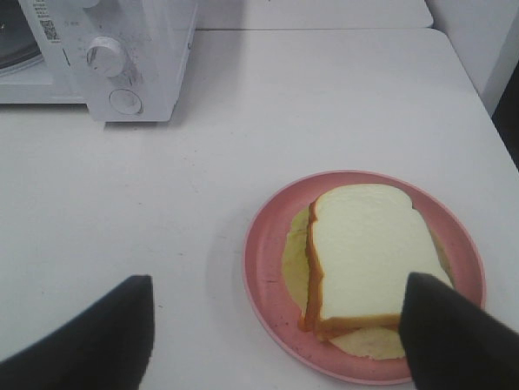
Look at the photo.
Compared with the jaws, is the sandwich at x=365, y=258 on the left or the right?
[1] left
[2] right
[2]
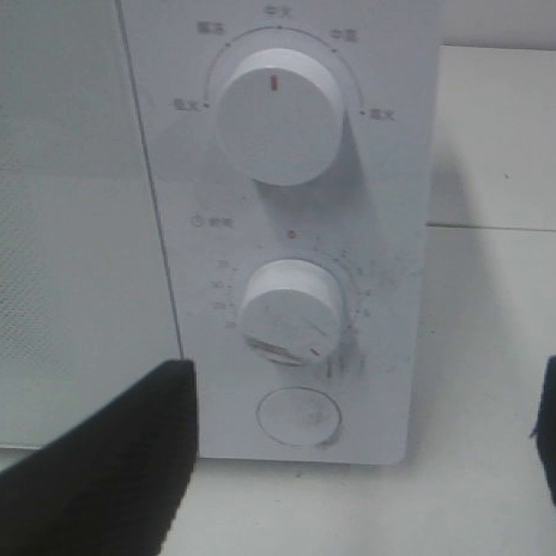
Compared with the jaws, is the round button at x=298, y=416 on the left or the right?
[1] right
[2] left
[2]
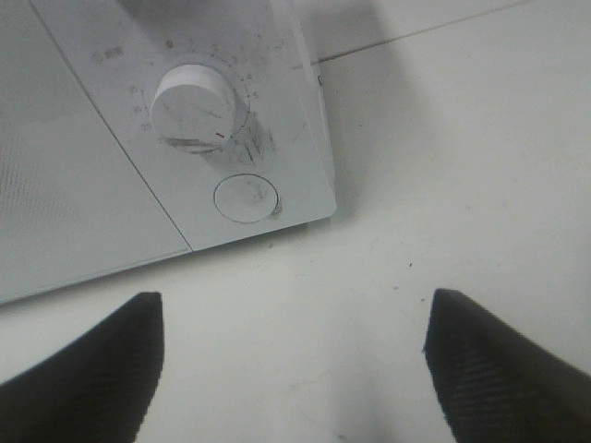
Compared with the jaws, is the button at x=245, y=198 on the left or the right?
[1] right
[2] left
[2]
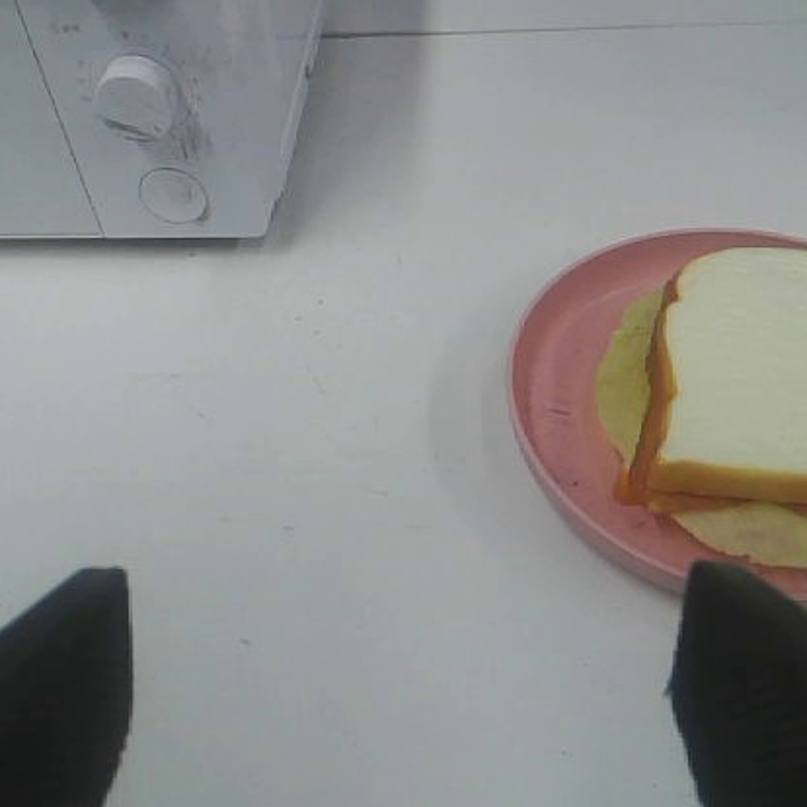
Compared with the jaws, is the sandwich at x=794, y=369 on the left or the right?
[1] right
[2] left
[1]
